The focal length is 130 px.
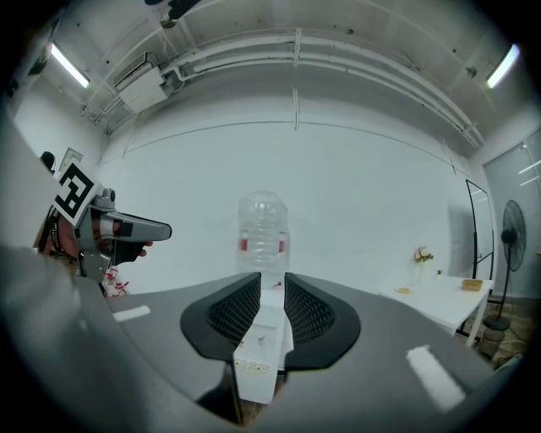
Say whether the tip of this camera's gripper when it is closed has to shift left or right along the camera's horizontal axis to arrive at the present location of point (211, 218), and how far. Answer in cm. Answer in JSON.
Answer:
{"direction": "left", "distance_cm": 41.2}

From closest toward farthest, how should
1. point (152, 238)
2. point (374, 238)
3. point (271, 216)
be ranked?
point (152, 238) → point (271, 216) → point (374, 238)

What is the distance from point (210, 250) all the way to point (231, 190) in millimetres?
445

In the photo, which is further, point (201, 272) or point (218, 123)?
point (218, 123)

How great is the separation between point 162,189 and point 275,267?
119.8cm

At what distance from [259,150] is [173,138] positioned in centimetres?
106.7

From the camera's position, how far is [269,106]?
105.1cm

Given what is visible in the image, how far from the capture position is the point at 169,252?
0.835 m

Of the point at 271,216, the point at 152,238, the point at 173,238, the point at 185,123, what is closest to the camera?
the point at 152,238

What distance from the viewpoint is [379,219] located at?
74.8 cm

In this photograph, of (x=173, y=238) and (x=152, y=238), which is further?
(x=173, y=238)

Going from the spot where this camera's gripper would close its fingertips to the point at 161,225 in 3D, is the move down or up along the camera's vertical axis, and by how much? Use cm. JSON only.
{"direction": "up", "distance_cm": 3.2}

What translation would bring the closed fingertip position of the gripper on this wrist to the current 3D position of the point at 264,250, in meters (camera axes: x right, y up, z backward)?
(-0.022, -0.119, -0.438)

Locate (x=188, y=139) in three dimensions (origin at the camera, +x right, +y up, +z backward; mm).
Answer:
(-832, 737, -1066)

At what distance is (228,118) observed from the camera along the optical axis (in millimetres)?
1061

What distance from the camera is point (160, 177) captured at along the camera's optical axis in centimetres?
100.6

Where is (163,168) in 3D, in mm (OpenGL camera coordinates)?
(-1074, 430, -1023)

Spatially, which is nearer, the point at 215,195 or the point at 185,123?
the point at 215,195

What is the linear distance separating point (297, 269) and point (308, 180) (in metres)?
0.591

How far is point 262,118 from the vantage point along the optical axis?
3.331ft

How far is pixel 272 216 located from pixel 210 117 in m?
1.311

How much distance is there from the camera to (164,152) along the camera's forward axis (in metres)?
1.076

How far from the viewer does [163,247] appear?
2.783 ft

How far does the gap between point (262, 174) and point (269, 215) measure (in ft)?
1.398

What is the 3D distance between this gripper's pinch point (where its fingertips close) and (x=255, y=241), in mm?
459

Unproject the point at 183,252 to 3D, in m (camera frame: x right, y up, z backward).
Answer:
(-0.659, -0.307, -0.825)

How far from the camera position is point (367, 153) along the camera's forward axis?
2.820ft
